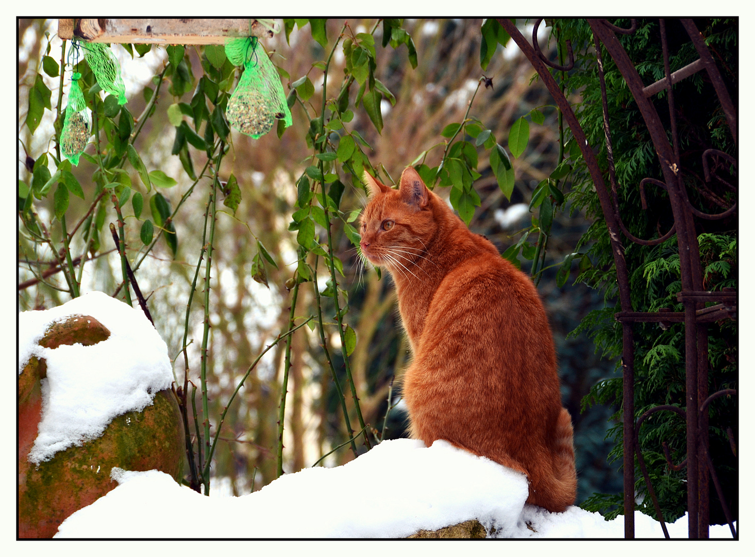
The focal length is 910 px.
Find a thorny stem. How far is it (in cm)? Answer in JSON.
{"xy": [331, 256], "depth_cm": 140.2}
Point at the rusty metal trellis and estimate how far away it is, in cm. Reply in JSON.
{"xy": [686, 256], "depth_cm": 103.9}
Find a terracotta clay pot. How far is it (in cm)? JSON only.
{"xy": [92, 456], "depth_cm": 110.3}
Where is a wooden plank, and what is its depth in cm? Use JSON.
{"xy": [162, 29], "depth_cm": 110.2}
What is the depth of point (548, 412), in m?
1.221
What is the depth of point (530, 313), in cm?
124.2
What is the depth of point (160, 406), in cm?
117.1
